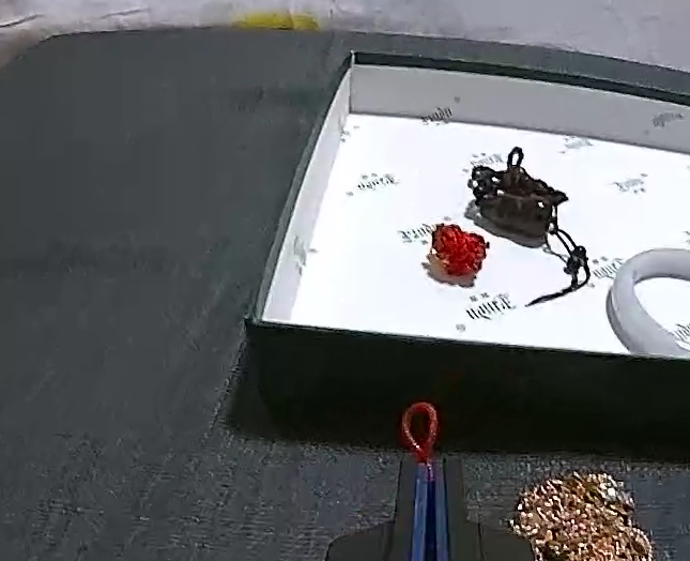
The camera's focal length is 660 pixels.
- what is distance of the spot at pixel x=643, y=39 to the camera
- Around 50.6 centimetres.
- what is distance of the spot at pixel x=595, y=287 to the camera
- Around 23.7 centimetres.
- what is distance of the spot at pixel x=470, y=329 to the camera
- Around 21.9 centimetres.
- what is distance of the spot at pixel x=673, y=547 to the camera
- Around 15.4 centimetres.
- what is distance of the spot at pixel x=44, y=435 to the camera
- Around 18.2 centimetres.
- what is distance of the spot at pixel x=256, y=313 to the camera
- Around 17.9 centimetres.
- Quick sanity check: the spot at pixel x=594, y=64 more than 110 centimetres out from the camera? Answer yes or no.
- No.
